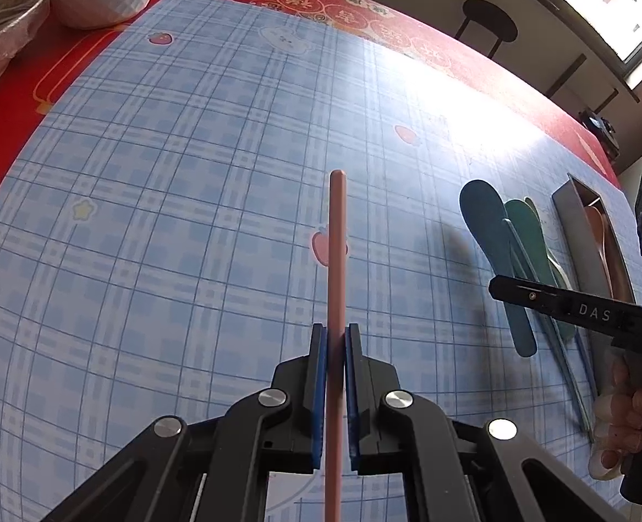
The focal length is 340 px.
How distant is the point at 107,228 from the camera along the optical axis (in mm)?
171

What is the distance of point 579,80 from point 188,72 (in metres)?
1.76

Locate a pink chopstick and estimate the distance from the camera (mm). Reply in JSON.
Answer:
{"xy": [338, 254], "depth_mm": 123}

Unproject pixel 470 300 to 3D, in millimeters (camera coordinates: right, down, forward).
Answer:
(113, 31, 238)

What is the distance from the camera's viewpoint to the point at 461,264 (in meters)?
0.25

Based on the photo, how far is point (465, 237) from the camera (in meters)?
0.27

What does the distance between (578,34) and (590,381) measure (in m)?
1.55

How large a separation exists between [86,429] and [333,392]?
12.8 centimetres

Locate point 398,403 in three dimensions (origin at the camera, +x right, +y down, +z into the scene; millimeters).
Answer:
(19, 36, 78)

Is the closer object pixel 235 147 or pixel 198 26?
pixel 235 147

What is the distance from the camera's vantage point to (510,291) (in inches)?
8.44

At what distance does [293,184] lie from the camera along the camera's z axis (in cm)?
22.9

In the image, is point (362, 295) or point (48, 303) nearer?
point (48, 303)

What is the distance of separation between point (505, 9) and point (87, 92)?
4.755 feet

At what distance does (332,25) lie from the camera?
36.8 cm

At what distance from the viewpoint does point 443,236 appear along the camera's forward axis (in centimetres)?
25.7

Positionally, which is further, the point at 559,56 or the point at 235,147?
the point at 559,56

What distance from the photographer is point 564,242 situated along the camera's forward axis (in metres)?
0.33

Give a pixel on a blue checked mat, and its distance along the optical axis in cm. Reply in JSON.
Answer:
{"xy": [182, 188], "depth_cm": 19.9}
